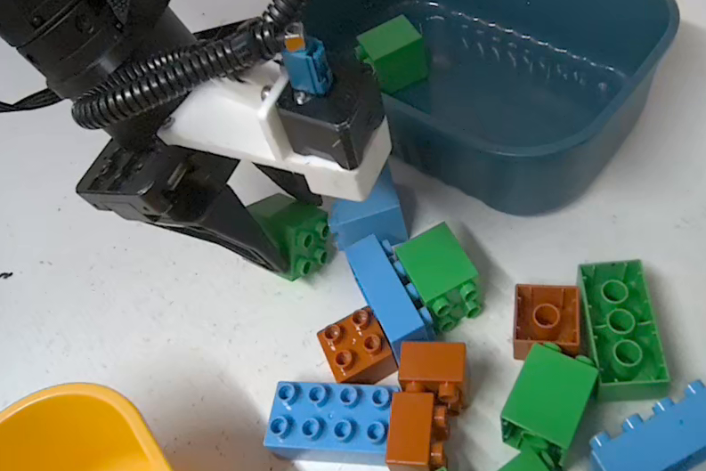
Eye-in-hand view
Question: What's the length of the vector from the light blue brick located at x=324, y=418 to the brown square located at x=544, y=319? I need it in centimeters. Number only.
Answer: 12.1

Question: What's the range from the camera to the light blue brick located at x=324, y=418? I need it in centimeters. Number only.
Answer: 29.2

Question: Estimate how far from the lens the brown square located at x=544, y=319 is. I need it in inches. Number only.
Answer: 12.2

